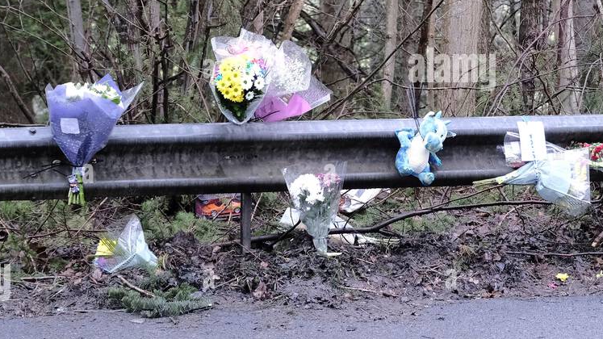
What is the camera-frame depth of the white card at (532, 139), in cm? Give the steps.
Opposite edges: (529, 120), (534, 161)
True span parallel to the image plane: about 24.4 cm
Apparent span = sqrt((534 - 529)^2 + (161 - 120)^2) = 41 px
Focal length: about 1010 px
Distance = focal length * true span / apparent span = 1010 * 24.4 / 41 = 601.1 cm
